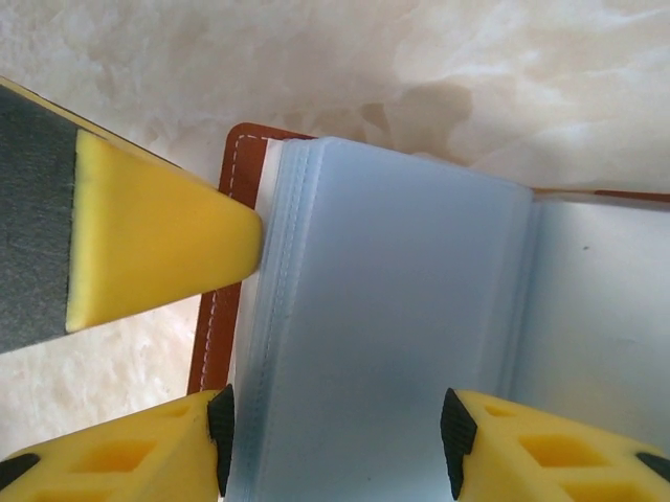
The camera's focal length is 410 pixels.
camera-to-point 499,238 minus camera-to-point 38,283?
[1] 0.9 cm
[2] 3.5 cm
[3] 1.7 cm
[2]
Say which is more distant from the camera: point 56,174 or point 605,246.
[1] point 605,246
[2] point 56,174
[1]
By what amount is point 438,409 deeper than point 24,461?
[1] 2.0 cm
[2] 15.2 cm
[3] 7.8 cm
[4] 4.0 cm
[4]
